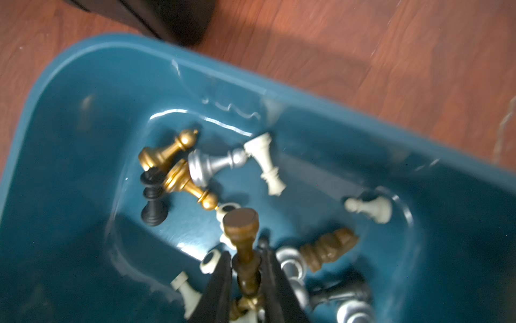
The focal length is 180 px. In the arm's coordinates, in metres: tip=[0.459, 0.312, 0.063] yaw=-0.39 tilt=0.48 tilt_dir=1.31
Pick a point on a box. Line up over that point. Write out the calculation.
Box: pixel (83, 112)
Going straight down, the gripper lands at: (251, 262)
Error right in the picture ≈ -0.097 m
Error up in the picture ≈ 0.075 m
Picture right, in the arm's axes = (cos(yaw), sin(yaw)) = (cos(-0.39), sin(-0.39)) = (0.925, -0.380)
Picture up, in the arm's axes = (-sin(yaw), cos(yaw)) = (0.380, 0.925)
Move = error right * picture right + error up * picture up = -0.097 * (0.925, -0.380) + 0.075 * (0.380, 0.925) = (-0.061, 0.106) m
New position = tip + move = (0.459, 0.312) + (-0.061, 0.106) = (0.398, 0.418) m
Distance to move = sqrt((-0.061)^2 + 0.106^2) = 0.122 m
Lined up before moving (within 0.02 m)? 0.122 >= 0.02, so no
